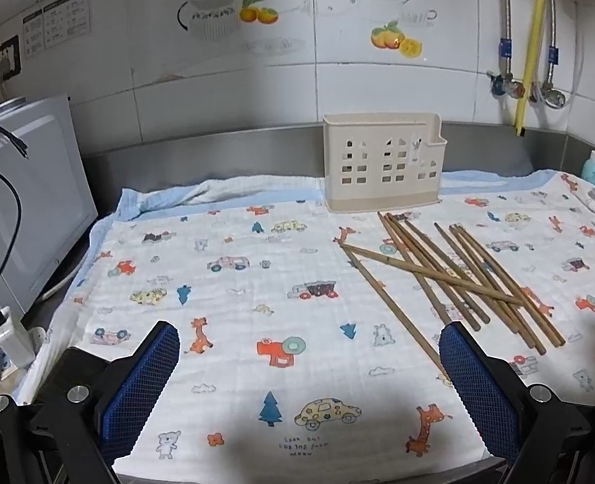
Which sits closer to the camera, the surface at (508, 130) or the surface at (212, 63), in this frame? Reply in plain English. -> Checking the surface at (508, 130) against the surface at (212, 63), the one with less depth is the surface at (212, 63).
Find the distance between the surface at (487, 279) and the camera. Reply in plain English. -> The surface at (487, 279) lies at roughly 0.336 m from the camera.
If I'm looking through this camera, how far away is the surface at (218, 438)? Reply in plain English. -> The depth of the surface at (218, 438) is 0.210 m.
